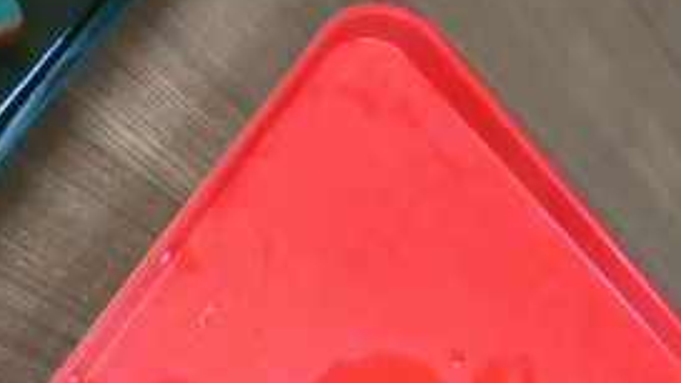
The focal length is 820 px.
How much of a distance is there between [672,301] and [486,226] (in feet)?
0.59

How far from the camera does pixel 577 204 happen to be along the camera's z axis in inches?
18.07

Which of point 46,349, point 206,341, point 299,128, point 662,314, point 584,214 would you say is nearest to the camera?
point 46,349

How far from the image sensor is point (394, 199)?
0.41 m

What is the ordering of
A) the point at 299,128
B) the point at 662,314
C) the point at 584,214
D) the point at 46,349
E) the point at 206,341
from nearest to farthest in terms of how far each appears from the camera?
the point at 46,349 → the point at 206,341 → the point at 299,128 → the point at 584,214 → the point at 662,314

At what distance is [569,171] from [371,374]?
181 millimetres

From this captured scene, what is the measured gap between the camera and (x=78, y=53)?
330 millimetres

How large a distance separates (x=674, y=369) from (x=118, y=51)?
1.313ft

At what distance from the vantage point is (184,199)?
36.3 cm

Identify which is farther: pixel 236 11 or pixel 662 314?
pixel 662 314

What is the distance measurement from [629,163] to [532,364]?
15.2 centimetres

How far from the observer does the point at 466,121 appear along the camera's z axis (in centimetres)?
44.0

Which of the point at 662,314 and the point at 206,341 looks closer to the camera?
the point at 206,341

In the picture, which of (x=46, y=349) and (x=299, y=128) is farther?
(x=299, y=128)

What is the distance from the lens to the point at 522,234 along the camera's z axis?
1.497ft

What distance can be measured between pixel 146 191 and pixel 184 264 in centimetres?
3.4

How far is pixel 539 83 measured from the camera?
1.556 ft

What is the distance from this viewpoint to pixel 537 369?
0.46 meters

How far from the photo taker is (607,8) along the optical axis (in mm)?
509

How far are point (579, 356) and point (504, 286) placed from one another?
0.08m

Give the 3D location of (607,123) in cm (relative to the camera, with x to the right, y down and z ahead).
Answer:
(17.0, -4.3, 50.4)

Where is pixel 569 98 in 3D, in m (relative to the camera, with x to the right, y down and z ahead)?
(0.141, -0.057, 0.487)

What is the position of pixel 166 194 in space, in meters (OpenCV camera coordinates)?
(-0.071, 0.002, 0.359)
